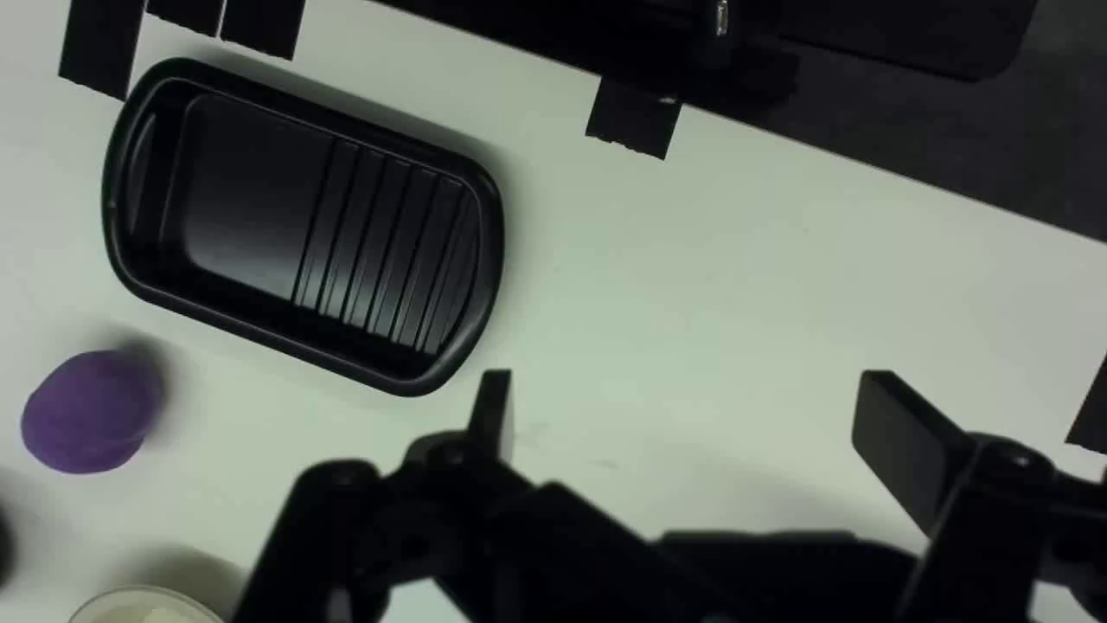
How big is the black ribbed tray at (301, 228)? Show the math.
True size ~ 25.8 cm
Edges: (107, 158), (493, 299)
Apparent size = sqrt((493 - 107)**2 + (299 - 158)**2) = 411 px
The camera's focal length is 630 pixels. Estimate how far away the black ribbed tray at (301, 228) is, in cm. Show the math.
Distance from the camera = focal length * true size / apparent size = 630 * 25.8 / 411 = 39.5 cm
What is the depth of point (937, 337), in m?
0.378
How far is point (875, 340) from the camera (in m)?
0.383
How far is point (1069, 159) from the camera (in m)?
0.785
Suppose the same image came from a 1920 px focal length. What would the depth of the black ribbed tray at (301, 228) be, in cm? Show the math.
Distance from the camera = focal length * true size / apparent size = 1920 * 25.8 / 411 = 120.5 cm
